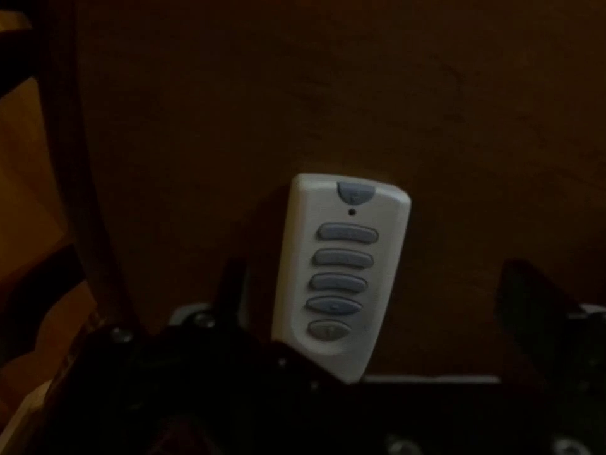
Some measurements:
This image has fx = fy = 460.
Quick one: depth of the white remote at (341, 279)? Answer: 0.199 metres
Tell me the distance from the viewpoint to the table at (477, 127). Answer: 0.203 metres
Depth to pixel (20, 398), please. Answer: 1.170 metres
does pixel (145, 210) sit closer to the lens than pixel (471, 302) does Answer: Yep
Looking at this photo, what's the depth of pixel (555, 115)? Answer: 0.205 metres
